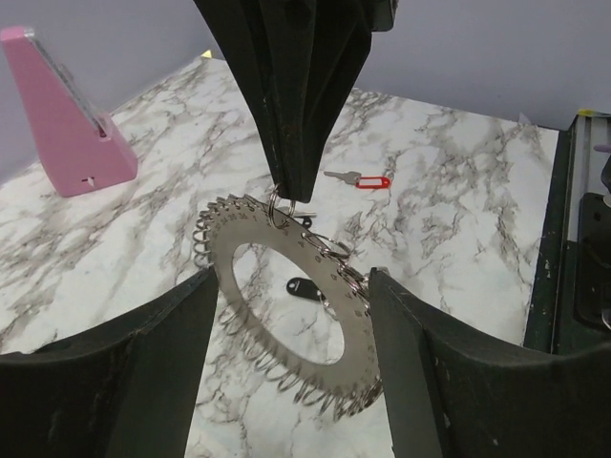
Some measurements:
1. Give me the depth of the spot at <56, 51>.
Looks like 56.6 cm.
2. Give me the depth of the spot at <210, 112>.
Looks like 65.4 cm.
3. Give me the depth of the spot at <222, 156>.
Looks like 56.5 cm.
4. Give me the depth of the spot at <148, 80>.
Looks like 73.4 cm.
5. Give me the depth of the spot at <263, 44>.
Looks like 12.6 cm.
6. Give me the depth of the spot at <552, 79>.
Looks like 58.2 cm.
